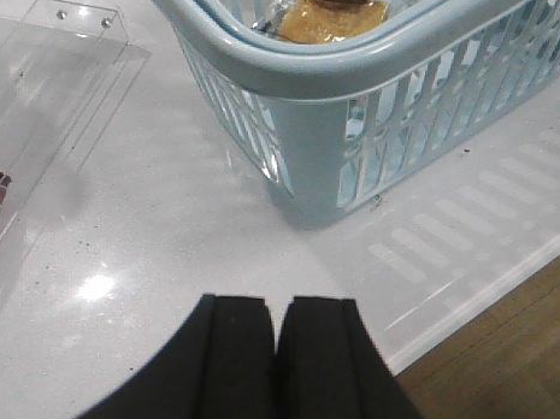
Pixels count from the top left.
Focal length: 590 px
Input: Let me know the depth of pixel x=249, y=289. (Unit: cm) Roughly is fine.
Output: 39 centimeters.
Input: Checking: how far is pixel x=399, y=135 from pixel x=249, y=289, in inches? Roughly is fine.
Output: 5 inches.
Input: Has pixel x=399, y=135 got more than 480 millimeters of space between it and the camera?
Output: No.
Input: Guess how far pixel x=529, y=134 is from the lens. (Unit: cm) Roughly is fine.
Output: 43 centimeters.
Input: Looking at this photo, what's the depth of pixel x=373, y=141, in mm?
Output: 324 millimeters.
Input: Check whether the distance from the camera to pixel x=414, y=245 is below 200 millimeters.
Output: No.
